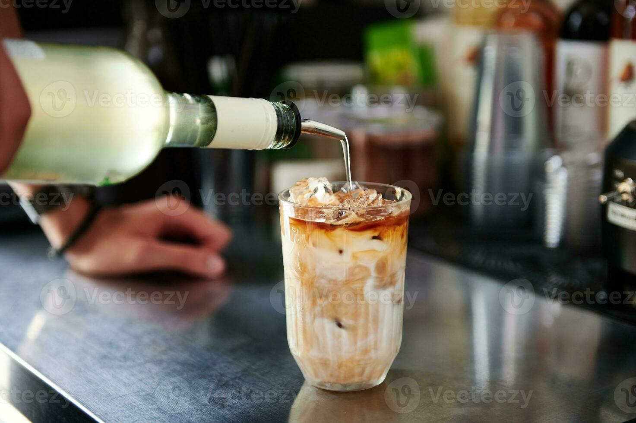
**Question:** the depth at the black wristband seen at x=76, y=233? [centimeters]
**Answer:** 87.5 cm

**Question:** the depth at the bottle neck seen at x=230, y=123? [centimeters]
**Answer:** 61.9 cm

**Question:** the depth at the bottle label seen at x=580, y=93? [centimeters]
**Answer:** 91.1 cm

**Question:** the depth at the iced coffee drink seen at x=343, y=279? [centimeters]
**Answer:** 64.9 cm

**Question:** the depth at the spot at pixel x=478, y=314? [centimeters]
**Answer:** 78.7 cm

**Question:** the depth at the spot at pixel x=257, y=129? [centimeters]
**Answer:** 62.3 cm

